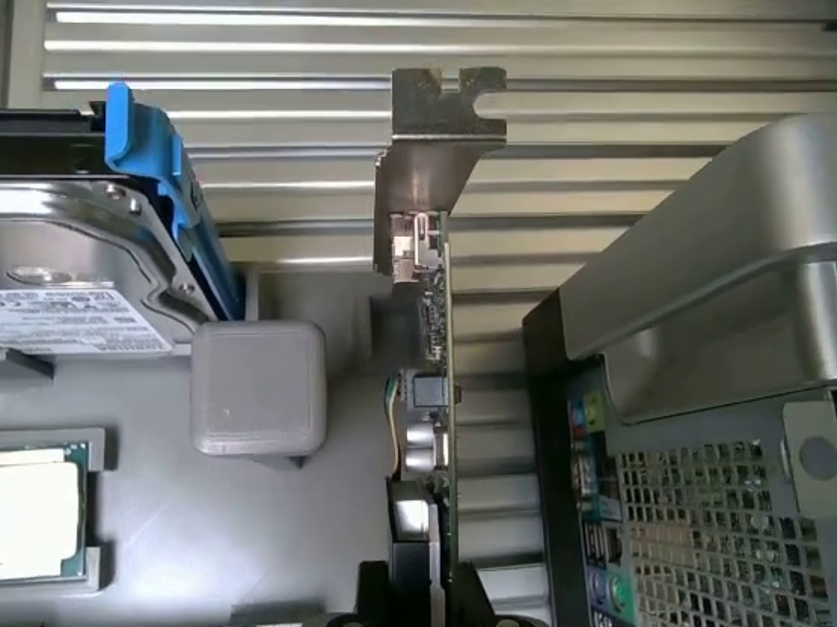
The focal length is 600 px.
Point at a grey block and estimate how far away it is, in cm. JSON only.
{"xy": [257, 388], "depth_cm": 12.3}
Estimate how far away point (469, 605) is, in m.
0.12
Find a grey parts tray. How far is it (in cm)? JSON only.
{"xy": [195, 582], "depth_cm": 24.4}
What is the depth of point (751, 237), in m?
0.13
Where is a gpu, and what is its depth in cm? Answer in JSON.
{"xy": [430, 385], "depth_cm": 13.8}
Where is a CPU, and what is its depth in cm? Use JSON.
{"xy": [24, 513], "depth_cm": 22.9}
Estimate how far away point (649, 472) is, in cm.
19.8
